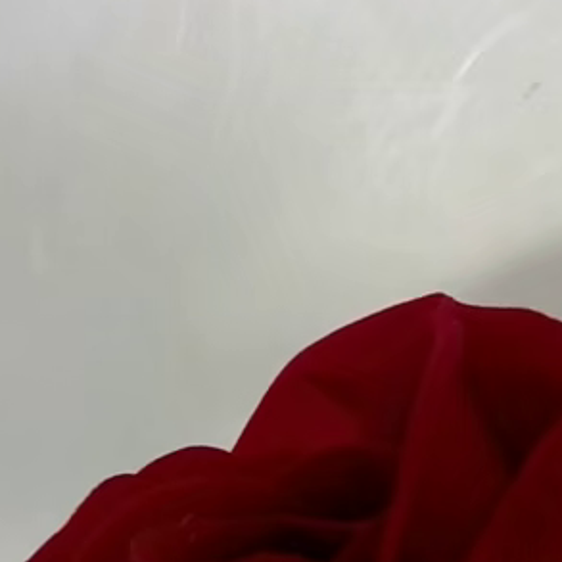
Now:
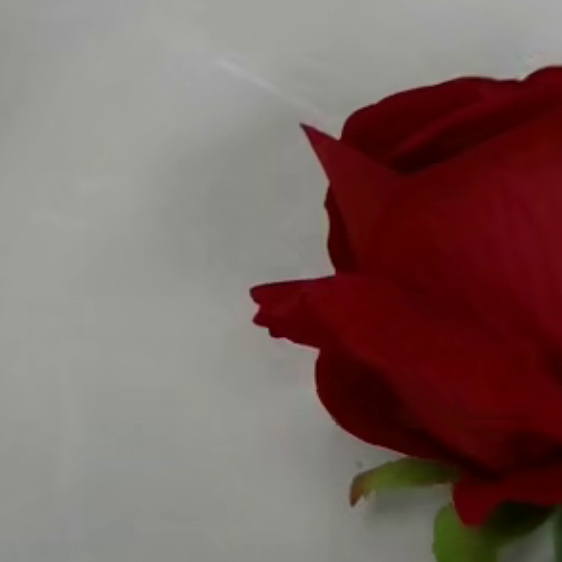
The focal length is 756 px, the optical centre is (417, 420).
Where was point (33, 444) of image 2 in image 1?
out of view
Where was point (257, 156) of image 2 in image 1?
out of view
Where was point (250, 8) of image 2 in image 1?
out of view
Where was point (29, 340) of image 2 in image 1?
out of view
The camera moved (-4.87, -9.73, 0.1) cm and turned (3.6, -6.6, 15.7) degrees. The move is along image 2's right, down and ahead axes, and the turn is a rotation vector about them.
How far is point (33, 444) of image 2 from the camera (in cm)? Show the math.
Match in image 1: out of view, so can't triangulate
Depth by eye ≈ 16.0 cm
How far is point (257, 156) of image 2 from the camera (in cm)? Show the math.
Match in image 1: out of view, so can't triangulate
Depth by eye ≈ 15.3 cm
